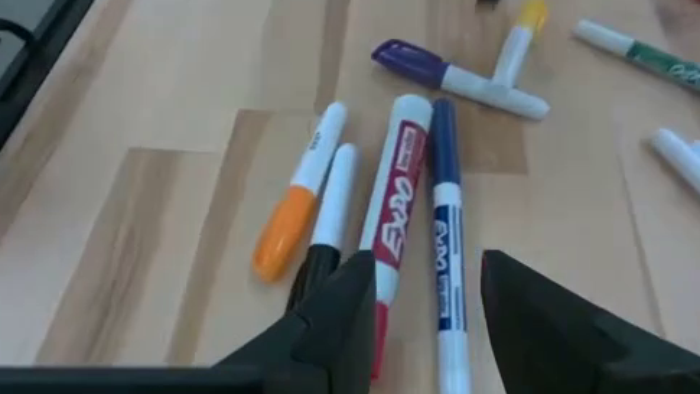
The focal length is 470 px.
What's the front-to-back distance from point 619,347 to point 660,261, relative to the camera?

11.8 cm.

what is distance of point 110,218 to the camera

19.5 cm.

Please tell me the depth of point 348,204 as seen from the camera.

18.8 cm.

How far off is point 133,267 from whoever took this picture?

18.3 cm.

Give me the range from the camera to point 508,57.

21.3 cm.

point 497,225 further than 12 cm from cam
Return a boolean.

True

In the actual world, point 660,261 is how far from point 133,267?

20.5 cm.

